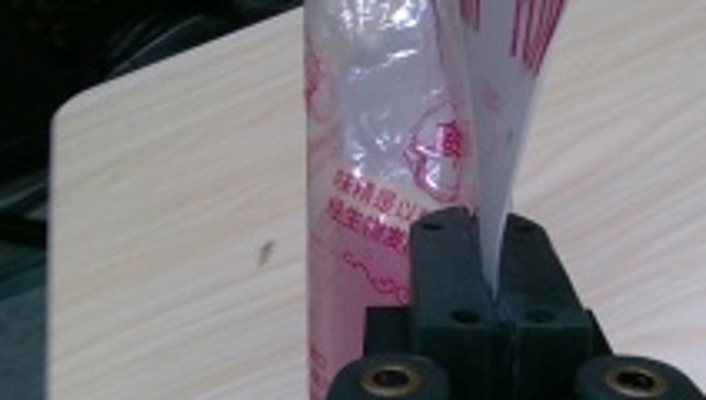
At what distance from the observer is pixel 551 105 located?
0.370 m

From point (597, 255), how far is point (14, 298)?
4.123 ft

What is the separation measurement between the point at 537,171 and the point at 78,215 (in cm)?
25.0

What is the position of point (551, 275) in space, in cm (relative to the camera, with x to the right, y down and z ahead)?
(2.6, 1.0, 9.3)

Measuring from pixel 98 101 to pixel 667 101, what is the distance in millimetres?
353

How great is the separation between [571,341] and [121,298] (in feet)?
1.010

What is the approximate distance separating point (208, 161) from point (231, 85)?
0.071 metres

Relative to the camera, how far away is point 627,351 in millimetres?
258

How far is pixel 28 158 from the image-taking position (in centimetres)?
149.4

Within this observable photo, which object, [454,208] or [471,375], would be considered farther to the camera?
[454,208]

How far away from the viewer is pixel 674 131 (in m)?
0.333

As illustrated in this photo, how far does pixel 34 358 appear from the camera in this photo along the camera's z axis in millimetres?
1206

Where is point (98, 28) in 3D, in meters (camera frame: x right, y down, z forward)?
(-0.610, -0.410, 1.855)

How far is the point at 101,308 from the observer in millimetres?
353

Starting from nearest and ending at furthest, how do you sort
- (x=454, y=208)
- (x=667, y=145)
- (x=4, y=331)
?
(x=454, y=208), (x=667, y=145), (x=4, y=331)

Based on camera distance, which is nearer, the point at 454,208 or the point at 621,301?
the point at 454,208

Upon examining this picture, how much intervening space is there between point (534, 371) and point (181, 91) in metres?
0.425

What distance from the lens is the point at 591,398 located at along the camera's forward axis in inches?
2.75

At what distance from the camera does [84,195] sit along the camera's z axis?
1.392 feet

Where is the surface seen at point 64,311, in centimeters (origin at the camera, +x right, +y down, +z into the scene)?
(-13.9, 5.5, 35.9)

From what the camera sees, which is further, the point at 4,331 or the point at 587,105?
the point at 4,331

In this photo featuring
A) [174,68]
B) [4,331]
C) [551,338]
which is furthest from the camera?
[4,331]

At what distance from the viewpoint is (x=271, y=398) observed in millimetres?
289
